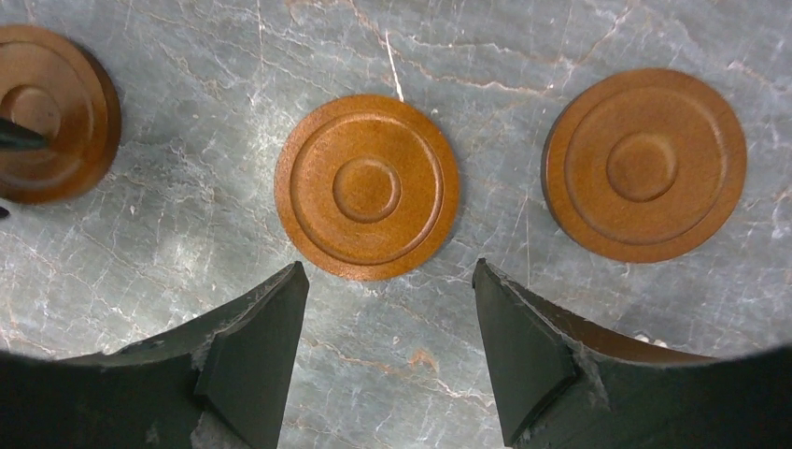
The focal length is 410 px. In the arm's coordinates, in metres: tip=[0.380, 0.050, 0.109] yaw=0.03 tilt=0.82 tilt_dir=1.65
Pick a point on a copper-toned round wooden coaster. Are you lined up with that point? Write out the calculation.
Copper-toned round wooden coaster: at (647, 156)
Going straight down, the gripper lands at: (399, 242)
Error right in the image ≈ 0.143 m
Error up in the image ≈ 0.051 m
Image right, in the arm's axes = (cos(yaw), sin(yaw)) = (cos(0.03), sin(0.03)) = (1.000, 0.030)
Image up, in the arm's axes = (-sin(yaw), cos(yaw)) = (-0.030, 1.000)
Move = error right × image right + error up × image up = 0.143 × (1.000, 0.030) + 0.051 × (-0.030, 1.000) = (0.141, 0.055) m
Goal = tip + move = (0.380, 0.050) + (0.141, 0.055) = (0.521, 0.105) m
Distance to move = √(0.141² + 0.055²) = 0.151 m
Lined up (within 0.02 m)? 0.151 ≥ 0.02, so no
